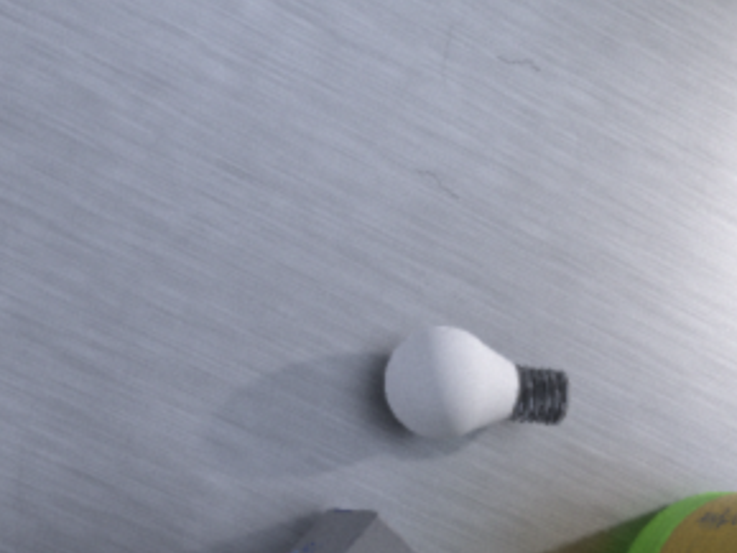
### Using depth, how far is the spot at pixel x=684, y=493 from the bulb near x=467, y=386? No need to be exact.
3 inches

### what is distance of the bulb near x=467, y=386 to the camera
No need to be exact.
11 inches

### depth from camera for the spot at pixel x=661, y=177
No need to be exact.
13 inches

### Next, the distance between the spot at pixel x=661, y=177 and the spot at pixel x=605, y=510. No need to be exact.
4 inches

### Q: distance between the spot at pixel x=585, y=355 and the spot at pixel x=251, y=541? No need to be exact.
4 inches

